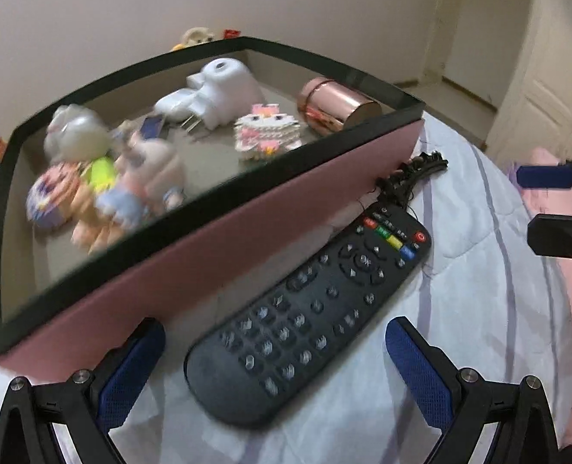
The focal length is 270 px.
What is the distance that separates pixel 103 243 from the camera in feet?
0.315

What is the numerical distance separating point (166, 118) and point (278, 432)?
0.242 metres

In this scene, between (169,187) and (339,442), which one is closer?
(339,442)

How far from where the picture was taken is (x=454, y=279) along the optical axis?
0.437ft

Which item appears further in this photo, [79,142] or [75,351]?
[79,142]

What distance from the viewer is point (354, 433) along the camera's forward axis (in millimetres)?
85

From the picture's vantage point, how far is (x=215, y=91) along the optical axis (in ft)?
0.580

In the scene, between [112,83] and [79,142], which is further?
[112,83]

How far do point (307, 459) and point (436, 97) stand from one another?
3225mm

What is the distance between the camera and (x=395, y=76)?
6.671 ft

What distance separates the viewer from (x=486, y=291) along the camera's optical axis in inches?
5.00

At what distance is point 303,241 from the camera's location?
0.144 m

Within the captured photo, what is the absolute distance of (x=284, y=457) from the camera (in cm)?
7.8

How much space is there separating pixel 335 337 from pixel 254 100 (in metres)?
0.182

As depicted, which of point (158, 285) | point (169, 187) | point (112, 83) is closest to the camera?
point (158, 285)

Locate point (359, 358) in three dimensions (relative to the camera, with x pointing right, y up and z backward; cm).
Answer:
(3.4, -5.7, -10.7)

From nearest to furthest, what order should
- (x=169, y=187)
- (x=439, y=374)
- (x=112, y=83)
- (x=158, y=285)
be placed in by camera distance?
1. (x=439, y=374)
2. (x=158, y=285)
3. (x=169, y=187)
4. (x=112, y=83)

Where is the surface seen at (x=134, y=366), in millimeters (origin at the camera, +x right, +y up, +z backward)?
(-54, -48, -75)

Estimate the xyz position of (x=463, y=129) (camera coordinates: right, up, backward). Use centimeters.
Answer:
(163.9, 95.3, -190.5)

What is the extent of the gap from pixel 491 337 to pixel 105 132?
299 mm

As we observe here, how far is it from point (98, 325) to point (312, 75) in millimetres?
246

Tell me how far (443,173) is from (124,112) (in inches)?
12.15

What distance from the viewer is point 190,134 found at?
199mm
